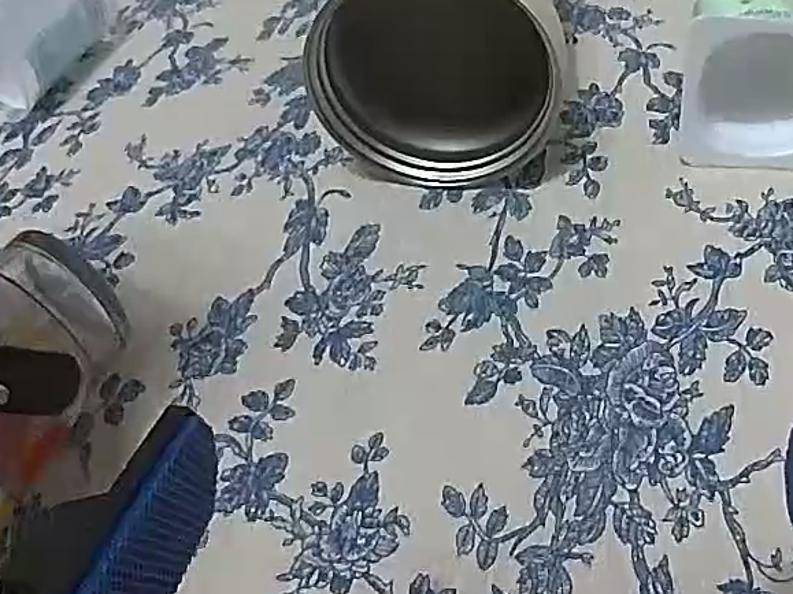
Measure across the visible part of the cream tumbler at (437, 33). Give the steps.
True span ≈ 9.0 cm
Edge pixels: (303, 52), (560, 16)
Span in pixels = sqrt((560 - 303)^2 + (52 - 16)^2) = 260 px
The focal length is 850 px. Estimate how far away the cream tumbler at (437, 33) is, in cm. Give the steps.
Distance from the camera = focal length * true span / span in pixels = 850 * 9.0 / 260 = 29.4 cm
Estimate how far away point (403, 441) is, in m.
0.243
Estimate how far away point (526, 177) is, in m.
0.319
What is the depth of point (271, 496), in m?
0.231
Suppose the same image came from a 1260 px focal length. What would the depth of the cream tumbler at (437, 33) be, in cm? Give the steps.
Distance from the camera = focal length * true span / span in pixels = 1260 * 9.0 / 260 = 43.6 cm
